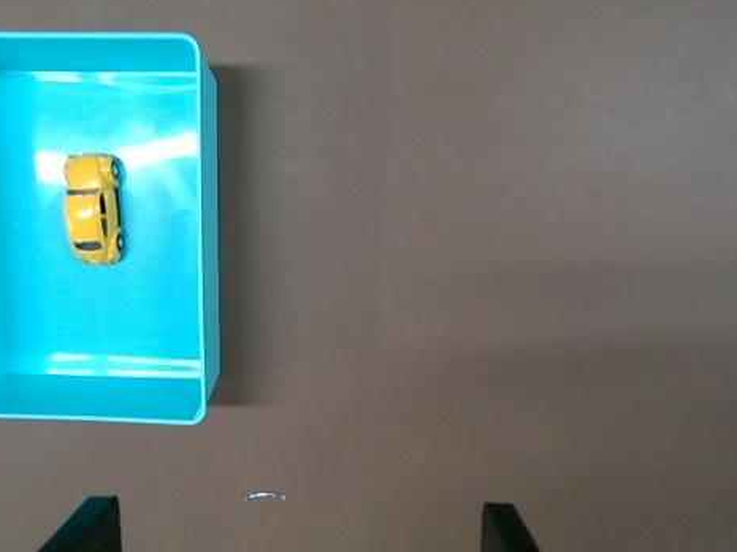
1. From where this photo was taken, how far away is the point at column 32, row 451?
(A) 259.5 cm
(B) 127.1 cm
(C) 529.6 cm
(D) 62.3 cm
D
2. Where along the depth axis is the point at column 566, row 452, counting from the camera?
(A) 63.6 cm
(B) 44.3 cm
A
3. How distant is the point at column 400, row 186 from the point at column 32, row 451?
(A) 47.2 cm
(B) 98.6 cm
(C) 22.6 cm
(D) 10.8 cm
A
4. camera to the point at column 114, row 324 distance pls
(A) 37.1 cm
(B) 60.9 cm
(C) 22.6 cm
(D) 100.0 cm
B
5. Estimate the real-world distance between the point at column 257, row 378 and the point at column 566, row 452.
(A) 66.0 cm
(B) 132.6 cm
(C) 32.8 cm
C
